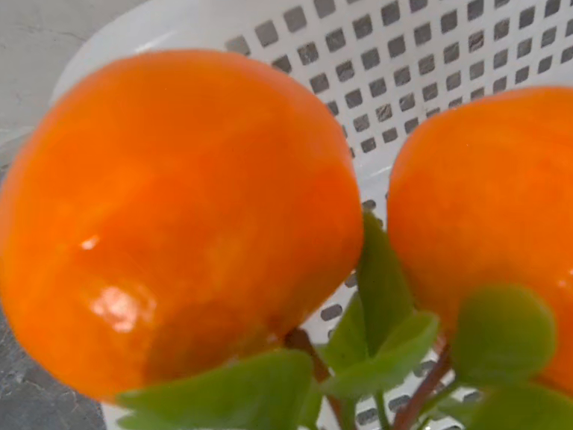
Is the surface at column 31, row 64 further away from the camera than the surface at column 95, row 145? Reply YES or NO.
YES
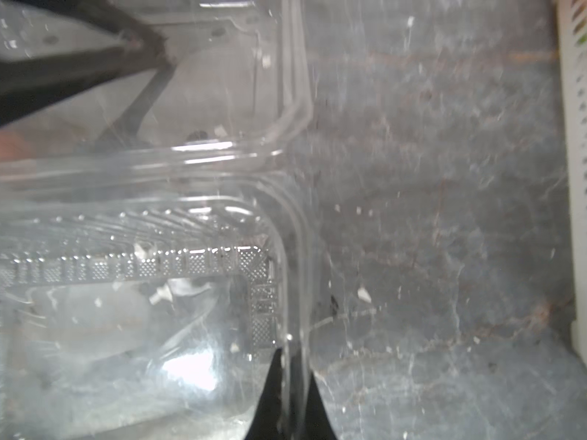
Is the surface at column 474, row 98 further away from the camera than the surface at column 65, row 397? Reply YES or NO.
YES
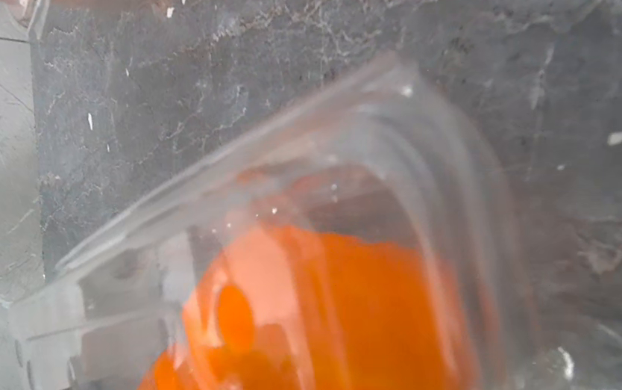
Is the surface at column 75, row 181 further away from the camera than the surface at column 331, row 12? Reply YES or NO.
YES
